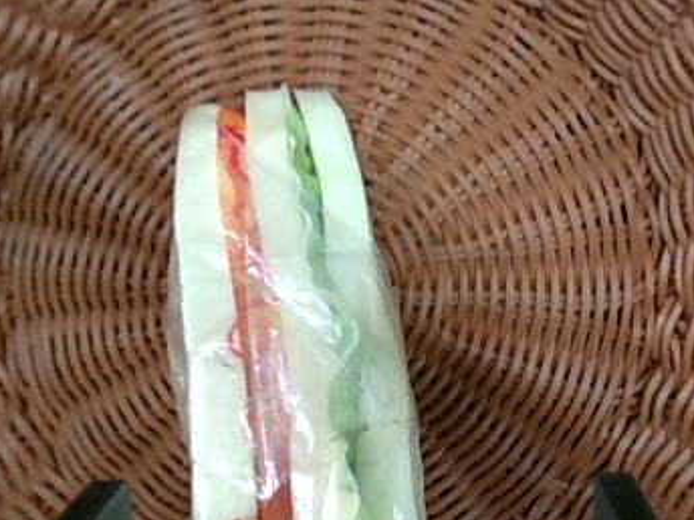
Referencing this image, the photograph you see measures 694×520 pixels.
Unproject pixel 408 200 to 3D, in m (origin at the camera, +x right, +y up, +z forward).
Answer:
(0.020, 0.019, 0.250)

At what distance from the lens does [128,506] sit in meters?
0.153

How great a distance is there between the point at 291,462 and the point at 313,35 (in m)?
0.135

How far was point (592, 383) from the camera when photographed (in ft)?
0.828

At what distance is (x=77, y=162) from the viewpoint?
26.1 cm

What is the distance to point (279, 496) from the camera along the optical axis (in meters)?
0.168

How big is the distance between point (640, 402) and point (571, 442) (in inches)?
1.02

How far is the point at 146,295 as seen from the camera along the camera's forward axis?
10.40 inches

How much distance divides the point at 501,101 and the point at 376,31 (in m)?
0.045

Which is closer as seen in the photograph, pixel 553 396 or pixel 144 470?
pixel 553 396

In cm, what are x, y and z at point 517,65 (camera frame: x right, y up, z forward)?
(5.4, 6.2, 24.0)

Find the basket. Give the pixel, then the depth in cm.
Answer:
(612,67), 23.3 cm

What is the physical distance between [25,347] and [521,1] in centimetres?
20.0

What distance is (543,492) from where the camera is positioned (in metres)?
0.259

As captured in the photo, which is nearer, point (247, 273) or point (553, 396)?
point (247, 273)

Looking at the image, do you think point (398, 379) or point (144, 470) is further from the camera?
point (144, 470)

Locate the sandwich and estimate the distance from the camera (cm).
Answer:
(291, 392), 17.6 cm

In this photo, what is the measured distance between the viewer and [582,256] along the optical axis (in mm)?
246

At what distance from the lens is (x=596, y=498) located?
0.457 feet
